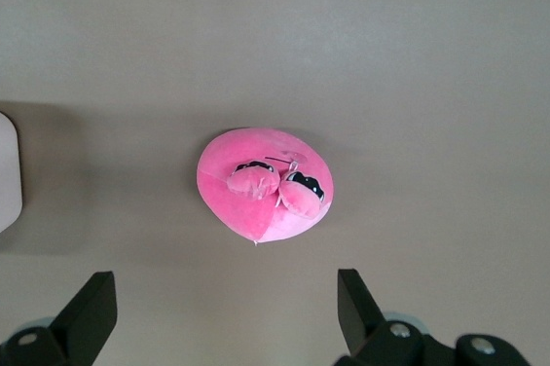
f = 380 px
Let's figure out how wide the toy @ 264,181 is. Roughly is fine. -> 17 centimeters
